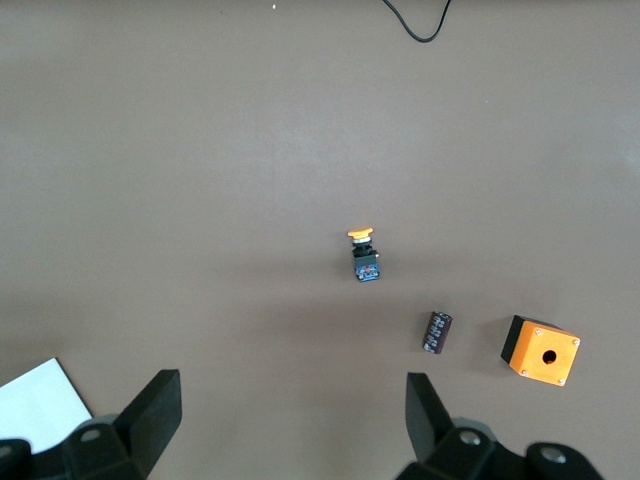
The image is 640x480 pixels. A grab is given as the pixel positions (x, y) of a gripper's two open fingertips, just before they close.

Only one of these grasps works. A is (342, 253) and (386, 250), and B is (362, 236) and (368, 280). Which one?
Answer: A

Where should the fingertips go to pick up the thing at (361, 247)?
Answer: [[346, 256], [382, 249]]

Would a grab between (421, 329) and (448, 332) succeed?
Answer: Yes

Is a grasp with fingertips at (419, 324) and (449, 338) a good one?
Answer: Yes

